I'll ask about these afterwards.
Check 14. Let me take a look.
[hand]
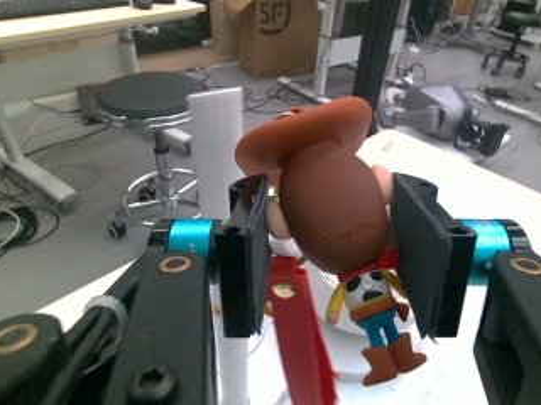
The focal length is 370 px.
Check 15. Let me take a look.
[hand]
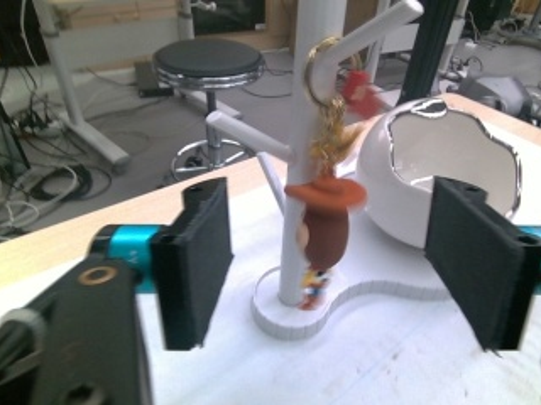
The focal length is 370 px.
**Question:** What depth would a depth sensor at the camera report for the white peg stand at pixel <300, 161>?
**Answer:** 0.18 metres

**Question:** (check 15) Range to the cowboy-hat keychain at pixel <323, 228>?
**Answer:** 0.18 metres

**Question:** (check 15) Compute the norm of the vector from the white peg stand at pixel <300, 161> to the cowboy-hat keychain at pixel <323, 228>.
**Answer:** 0.04 metres

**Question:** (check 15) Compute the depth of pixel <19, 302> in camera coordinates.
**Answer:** 0.28 metres

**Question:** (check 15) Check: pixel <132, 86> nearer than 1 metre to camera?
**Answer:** no

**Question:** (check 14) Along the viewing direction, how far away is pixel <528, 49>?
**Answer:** 3.52 metres

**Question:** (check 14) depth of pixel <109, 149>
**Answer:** 1.79 metres

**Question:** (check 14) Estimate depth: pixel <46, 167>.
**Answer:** 1.65 metres

